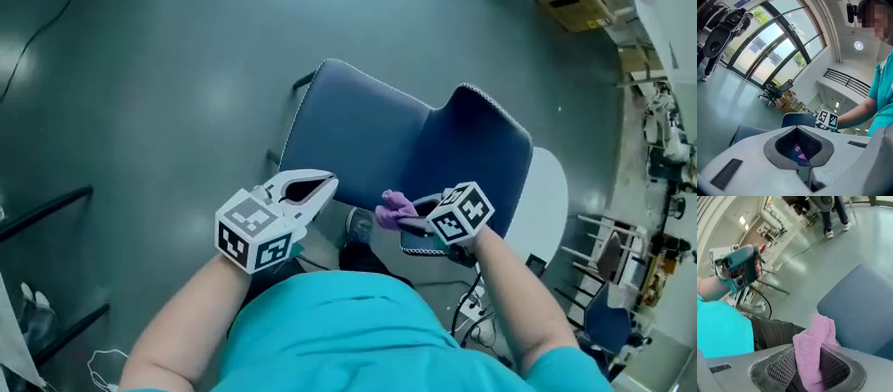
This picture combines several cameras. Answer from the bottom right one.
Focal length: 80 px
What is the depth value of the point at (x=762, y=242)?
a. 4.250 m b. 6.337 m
a
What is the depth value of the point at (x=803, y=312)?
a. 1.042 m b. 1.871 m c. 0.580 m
a
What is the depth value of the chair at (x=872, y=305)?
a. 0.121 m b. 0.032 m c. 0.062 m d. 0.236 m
d
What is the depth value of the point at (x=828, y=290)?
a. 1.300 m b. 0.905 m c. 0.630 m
b
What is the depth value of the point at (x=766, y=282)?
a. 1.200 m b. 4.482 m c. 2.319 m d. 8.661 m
a
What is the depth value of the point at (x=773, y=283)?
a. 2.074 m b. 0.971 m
a
